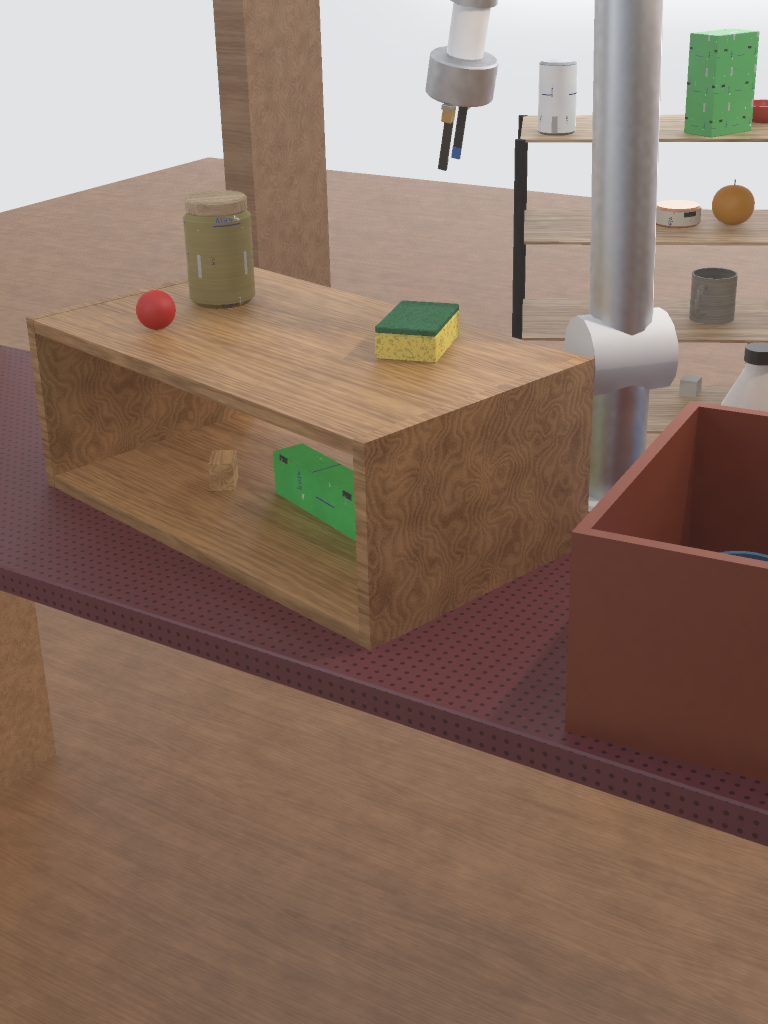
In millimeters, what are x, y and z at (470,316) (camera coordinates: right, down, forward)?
(279, -631, 4553)

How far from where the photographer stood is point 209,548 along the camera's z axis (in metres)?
1.364

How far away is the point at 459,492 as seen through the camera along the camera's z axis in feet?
4.027

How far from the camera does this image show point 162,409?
5.298ft

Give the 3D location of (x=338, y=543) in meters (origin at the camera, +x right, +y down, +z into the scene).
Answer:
(-0.044, 0.031, 1.367)

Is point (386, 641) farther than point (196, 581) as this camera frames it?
No

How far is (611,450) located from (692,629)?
1.294 feet

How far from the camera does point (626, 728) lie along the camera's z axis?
1.059 metres

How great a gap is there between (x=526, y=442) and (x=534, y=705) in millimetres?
264

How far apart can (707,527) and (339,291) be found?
496 millimetres

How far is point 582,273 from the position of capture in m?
5.001

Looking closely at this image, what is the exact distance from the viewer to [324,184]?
3.021 meters

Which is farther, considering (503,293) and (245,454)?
(503,293)

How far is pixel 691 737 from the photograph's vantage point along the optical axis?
1036mm

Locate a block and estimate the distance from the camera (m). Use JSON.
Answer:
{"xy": [223, 470], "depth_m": 1.479}

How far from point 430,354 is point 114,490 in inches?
15.85

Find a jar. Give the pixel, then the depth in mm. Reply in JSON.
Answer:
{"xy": [219, 249], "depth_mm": 1455}

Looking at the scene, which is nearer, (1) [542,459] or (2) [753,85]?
(1) [542,459]

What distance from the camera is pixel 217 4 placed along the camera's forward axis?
2710 mm
